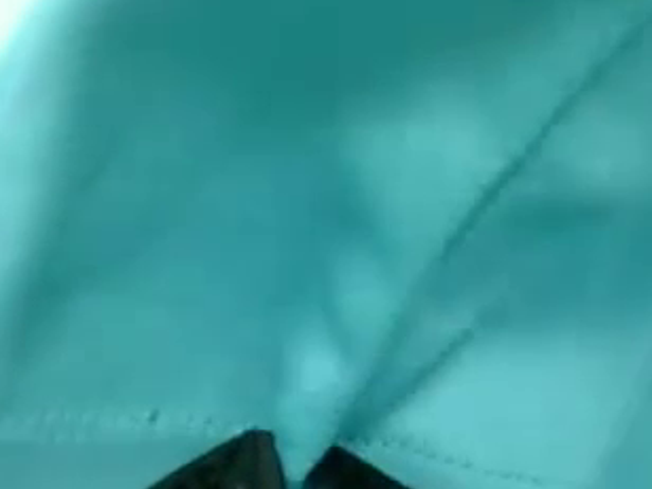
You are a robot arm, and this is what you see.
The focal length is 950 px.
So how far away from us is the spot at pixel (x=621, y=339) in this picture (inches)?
Around 5.5 in
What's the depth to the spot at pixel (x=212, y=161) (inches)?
Around 5.2 in
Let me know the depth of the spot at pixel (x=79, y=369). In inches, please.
Around 5.5 in
